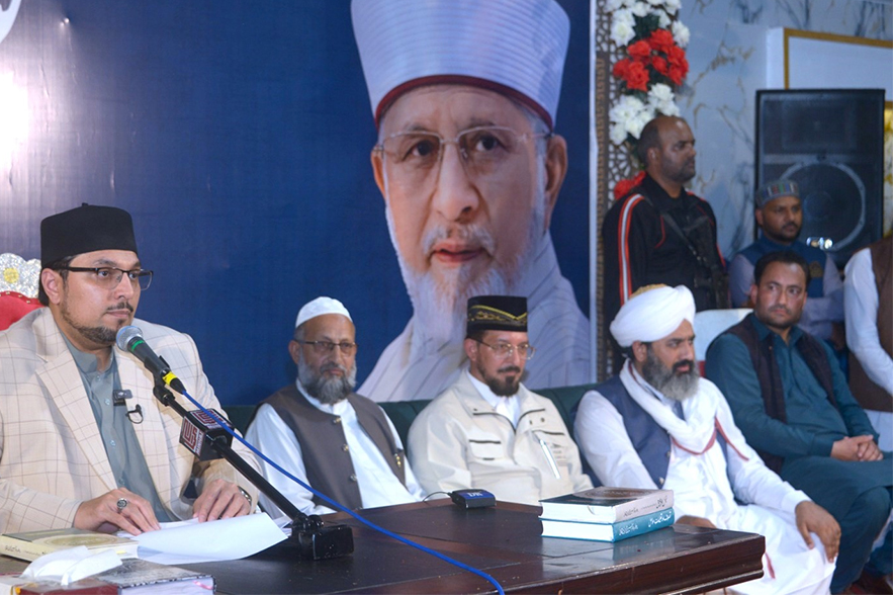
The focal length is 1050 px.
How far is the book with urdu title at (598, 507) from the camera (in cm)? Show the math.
Opposite edges: (540, 505), (673, 505)
Actual span ≈ 28.4 cm
Apparent span = 673 − 540 = 133 px
Depth = focal length × actual span ÷ apparent span = 1050 × 28.4 ÷ 133 = 224.2 cm
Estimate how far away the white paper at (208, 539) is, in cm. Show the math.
Opposite edges: (136, 550), (286, 533)
Actual span ≈ 28.7 cm
Apparent span = √((286 − 136)² + (550 − 533)²) = 151 px
Depth = focal length × actual span ÷ apparent span = 1050 × 28.7 ÷ 151 = 199.6 cm
